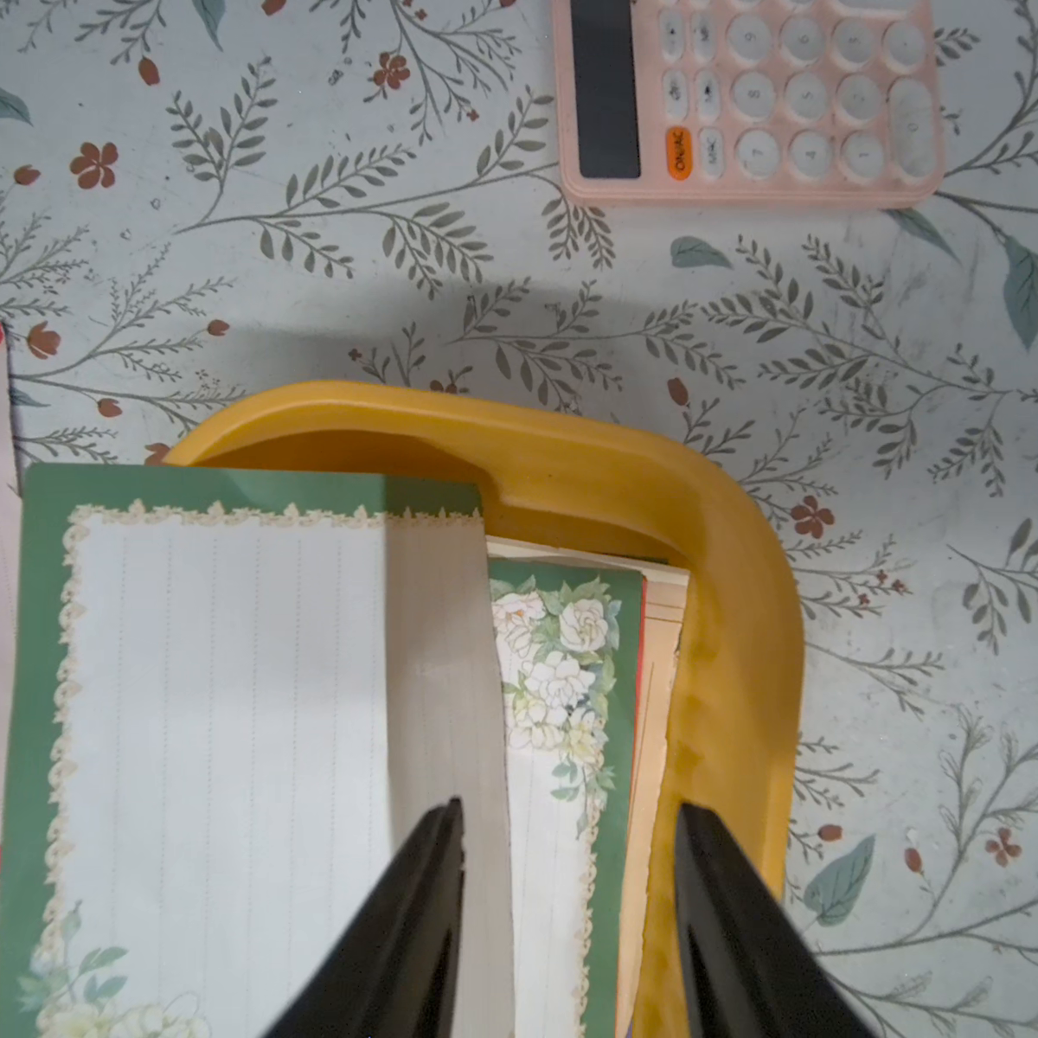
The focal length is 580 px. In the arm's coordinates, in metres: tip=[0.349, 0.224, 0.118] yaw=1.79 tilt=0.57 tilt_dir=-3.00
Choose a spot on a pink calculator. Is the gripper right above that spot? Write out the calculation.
Pink calculator: at (777, 102)
Going straight down, the gripper lands at: (567, 716)
Gap right in the picture: about 0.072 m
Gap up in the picture: about 0.197 m
Picture right, in the arm's axes = (cos(yaw), sin(yaw)) = (cos(1.79), sin(1.79)) = (-0.217, 0.976)
Picture up, in the arm's axes = (-sin(yaw), cos(yaw)) = (-0.976, -0.217)
Move = gap right * picture right + gap up * picture up = 0.072 * (-0.217, 0.976) + 0.197 * (-0.976, -0.217) = (-0.208, 0.028) m
New position = tip + move = (0.349, 0.224) + (-0.208, 0.028) = (0.141, 0.252) m
Distance to move = sqrt((-0.208)^2 + 0.028^2) = 0.210 m
Lined up (within 0.02 m)? 0.210 >= 0.02, so no
